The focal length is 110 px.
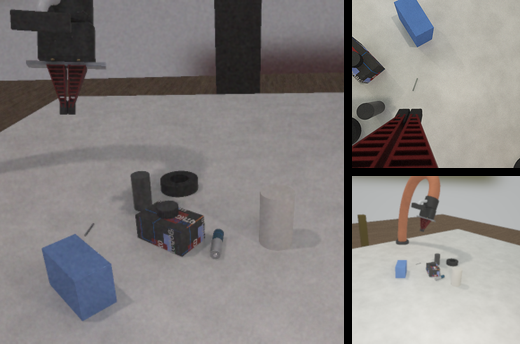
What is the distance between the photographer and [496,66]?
0.975 ft

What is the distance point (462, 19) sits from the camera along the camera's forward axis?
11.68 inches

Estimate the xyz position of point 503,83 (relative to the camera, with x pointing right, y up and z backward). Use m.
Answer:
(0.180, 0.001, -0.295)

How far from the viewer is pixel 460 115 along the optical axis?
0.276 meters

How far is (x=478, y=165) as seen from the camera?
0.271m

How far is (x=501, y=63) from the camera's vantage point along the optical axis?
299 mm

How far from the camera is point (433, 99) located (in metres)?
0.272

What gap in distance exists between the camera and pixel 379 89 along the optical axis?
0.854ft

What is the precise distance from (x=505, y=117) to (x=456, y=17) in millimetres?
293

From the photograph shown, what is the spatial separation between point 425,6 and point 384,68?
0.189 metres

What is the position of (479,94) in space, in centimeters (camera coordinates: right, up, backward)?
(11.2, -2.7, -28.6)

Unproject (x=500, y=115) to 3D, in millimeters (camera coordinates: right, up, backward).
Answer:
(168, -81, -287)

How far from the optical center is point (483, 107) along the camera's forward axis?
0.284 m

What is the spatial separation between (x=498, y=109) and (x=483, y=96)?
5.3cm

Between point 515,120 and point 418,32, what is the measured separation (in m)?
0.323

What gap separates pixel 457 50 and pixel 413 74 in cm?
12.9

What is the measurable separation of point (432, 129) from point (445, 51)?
195 millimetres

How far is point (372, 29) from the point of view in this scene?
0.269m

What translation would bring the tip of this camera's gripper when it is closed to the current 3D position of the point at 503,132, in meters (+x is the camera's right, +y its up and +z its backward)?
(0.197, -0.100, -0.180)
